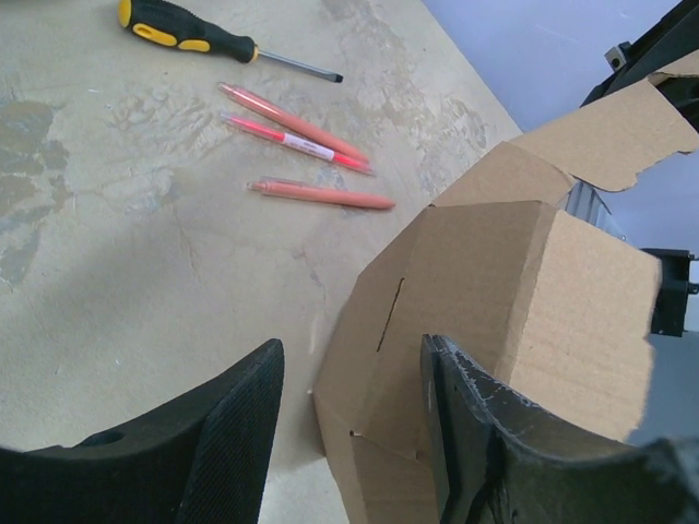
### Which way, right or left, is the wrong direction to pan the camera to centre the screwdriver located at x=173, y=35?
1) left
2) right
2

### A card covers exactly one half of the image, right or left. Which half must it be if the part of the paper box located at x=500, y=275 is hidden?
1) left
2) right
2

